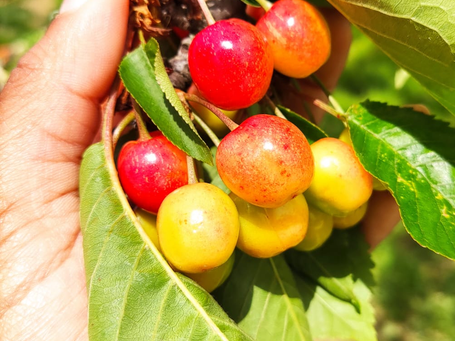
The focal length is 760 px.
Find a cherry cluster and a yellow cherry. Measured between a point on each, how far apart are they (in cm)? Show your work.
Cherry cluster: at (245, 154), depth ≈ 15.8 cm
Yellow cherry: at (198, 227), depth ≈ 15.6 cm
Difference across the image ≈ 1.8 cm
Depth difference = 15.8 − 15.6 = 0.2 cm
Distance = √(difference across the image² + depth difference²) = √(1.8² + 0.2²) = 1.8 cm
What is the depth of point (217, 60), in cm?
16.2
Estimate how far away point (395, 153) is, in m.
0.173
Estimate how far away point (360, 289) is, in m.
0.209
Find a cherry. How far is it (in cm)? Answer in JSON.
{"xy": [266, 161], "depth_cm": 15.5}
